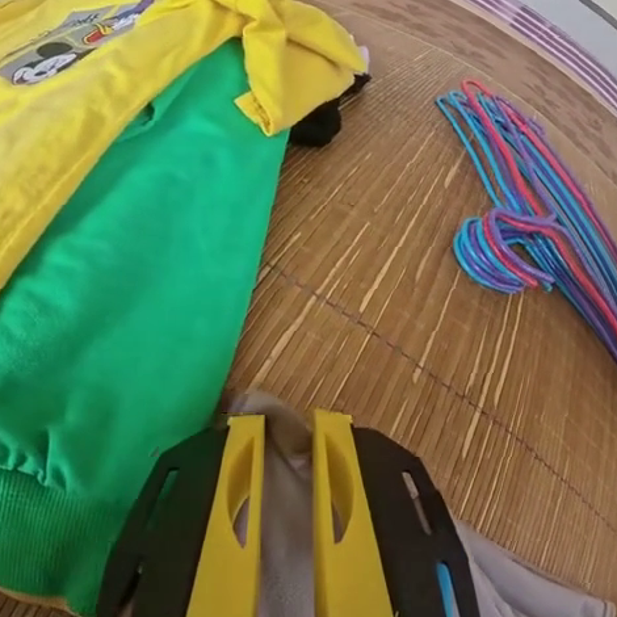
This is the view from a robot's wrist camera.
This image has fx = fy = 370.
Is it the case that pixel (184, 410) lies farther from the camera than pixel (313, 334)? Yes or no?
no
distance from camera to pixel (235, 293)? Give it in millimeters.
261 mm, roughly.
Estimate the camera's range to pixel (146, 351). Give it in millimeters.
Maybe 217 mm.
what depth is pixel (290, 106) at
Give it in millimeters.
That's 335 mm.
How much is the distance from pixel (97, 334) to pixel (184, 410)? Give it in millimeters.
Estimated: 76 mm.
